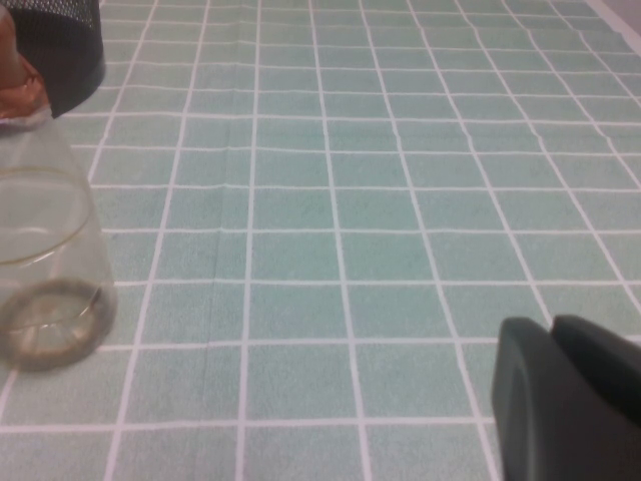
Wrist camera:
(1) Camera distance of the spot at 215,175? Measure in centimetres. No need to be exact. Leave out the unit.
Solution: 38
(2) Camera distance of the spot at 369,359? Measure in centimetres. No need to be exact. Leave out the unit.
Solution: 28
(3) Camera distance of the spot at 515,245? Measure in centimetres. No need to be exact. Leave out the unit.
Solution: 34
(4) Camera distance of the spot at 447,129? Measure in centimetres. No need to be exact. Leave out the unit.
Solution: 43
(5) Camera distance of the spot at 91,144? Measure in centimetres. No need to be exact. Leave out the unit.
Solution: 40
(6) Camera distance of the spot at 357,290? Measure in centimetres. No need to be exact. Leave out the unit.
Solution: 31
